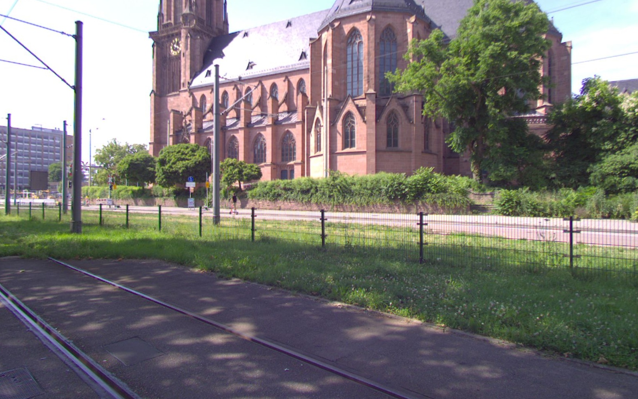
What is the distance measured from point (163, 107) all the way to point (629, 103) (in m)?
71.7

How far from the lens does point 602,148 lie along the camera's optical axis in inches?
1185

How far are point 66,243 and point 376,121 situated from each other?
34.6 m

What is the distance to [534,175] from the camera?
109 feet

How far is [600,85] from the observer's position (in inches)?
1144

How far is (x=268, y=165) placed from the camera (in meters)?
58.2

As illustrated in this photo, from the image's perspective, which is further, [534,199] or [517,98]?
[517,98]

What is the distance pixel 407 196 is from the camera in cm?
3212

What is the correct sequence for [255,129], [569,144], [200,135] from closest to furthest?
1. [569,144]
2. [255,129]
3. [200,135]

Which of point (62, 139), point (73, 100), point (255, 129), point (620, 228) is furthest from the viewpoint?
point (255, 129)

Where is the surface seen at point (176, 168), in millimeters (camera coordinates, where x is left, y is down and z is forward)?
(17463, -3710, 48423)

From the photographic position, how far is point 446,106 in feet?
108

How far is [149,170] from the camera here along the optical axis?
56.5 meters

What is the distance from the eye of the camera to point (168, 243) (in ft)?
36.4

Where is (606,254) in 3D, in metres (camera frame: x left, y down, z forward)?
(-6.72, 1.25, 9.97)

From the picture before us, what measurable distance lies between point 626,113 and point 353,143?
73.9 ft

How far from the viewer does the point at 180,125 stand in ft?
227

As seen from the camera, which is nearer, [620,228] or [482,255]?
[482,255]

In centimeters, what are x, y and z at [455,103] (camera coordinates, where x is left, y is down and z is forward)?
(-1070, -744, 3258)

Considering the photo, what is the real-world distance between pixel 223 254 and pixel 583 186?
102 ft

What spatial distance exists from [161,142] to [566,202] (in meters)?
69.5

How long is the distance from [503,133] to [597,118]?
249 inches

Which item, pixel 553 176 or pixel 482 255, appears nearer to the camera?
pixel 482 255
